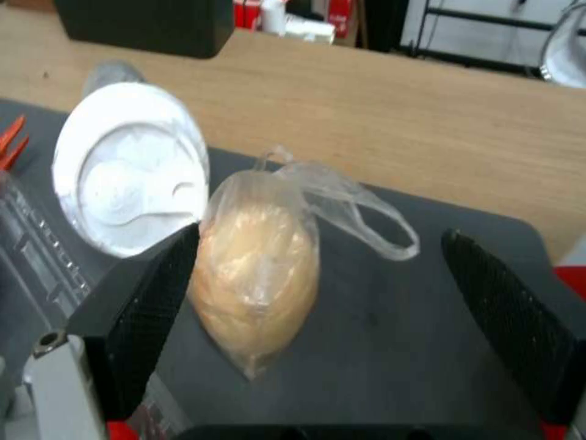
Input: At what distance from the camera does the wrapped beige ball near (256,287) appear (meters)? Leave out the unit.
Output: 0.153
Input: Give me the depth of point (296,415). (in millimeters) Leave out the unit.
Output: 162
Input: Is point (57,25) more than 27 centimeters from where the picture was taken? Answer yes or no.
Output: yes
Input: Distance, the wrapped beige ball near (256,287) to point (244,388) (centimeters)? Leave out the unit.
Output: 5.0
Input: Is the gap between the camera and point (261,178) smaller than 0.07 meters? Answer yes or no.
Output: no
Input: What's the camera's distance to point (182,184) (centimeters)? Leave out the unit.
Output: 19.3
